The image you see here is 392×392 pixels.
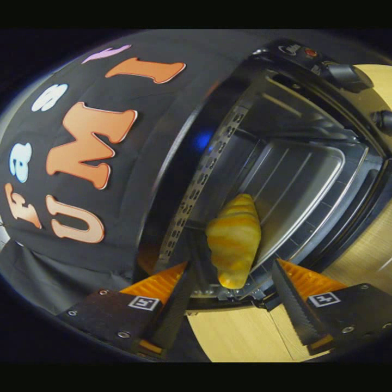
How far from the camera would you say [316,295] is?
0.177ft

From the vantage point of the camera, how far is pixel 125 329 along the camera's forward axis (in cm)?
4.3

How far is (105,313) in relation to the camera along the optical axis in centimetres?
5.0

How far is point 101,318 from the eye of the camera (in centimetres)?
4.5

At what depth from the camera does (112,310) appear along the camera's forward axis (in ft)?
0.18

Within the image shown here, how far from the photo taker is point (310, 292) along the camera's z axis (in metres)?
0.06

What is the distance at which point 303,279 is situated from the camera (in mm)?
83
